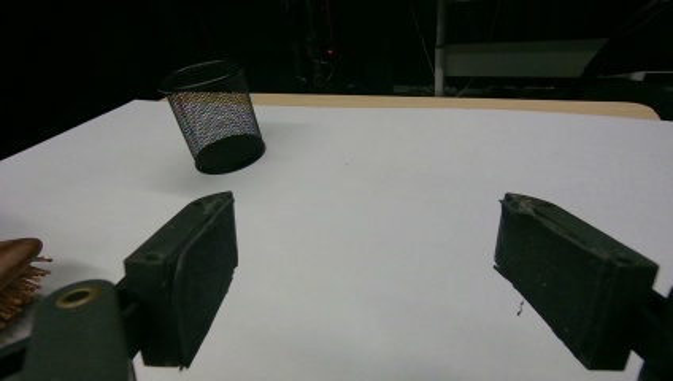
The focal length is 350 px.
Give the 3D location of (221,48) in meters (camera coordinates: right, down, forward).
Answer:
(-0.516, -0.638, 1.549)

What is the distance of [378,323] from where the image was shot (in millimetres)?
201

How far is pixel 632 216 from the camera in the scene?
238 mm

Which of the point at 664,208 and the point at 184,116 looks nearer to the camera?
the point at 664,208

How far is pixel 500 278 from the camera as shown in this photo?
21.3 cm

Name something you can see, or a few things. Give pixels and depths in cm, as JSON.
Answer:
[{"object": "cup", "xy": [215, 115], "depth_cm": 33.8}]

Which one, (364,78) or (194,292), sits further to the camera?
(364,78)

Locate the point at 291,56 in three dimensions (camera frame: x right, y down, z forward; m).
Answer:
(-0.206, -0.615, 1.586)

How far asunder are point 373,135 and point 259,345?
0.855ft

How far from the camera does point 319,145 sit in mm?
393

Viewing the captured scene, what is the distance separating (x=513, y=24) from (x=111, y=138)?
172.8cm

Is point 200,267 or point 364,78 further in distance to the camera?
point 364,78

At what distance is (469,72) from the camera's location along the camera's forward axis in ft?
5.140

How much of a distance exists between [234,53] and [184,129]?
1375 mm

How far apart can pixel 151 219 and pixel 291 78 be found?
143.5cm

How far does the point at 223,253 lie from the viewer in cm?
8.4

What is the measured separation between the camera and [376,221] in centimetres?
27.3

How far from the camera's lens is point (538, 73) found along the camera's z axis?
1443 mm
